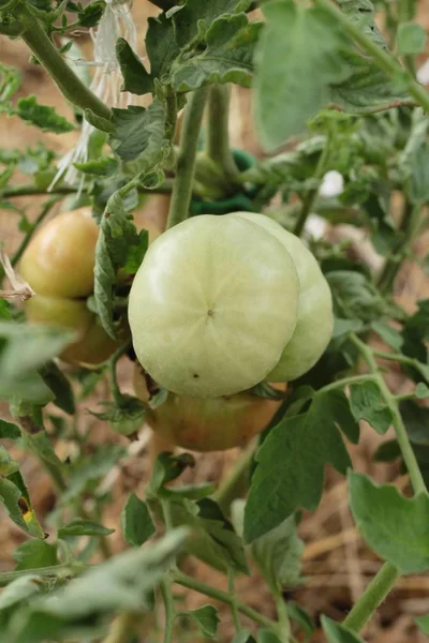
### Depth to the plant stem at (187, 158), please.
roughly 22 in

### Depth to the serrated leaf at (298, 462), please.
roughly 23 in

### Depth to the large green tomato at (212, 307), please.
roughly 19 in

